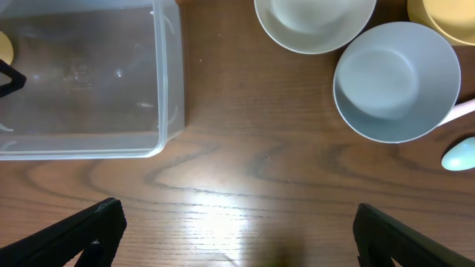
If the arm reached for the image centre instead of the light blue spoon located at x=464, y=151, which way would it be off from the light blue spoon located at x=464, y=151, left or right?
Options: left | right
left
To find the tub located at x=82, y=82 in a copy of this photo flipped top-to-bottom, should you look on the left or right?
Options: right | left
left
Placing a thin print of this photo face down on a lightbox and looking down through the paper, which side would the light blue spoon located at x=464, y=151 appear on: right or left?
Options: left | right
left
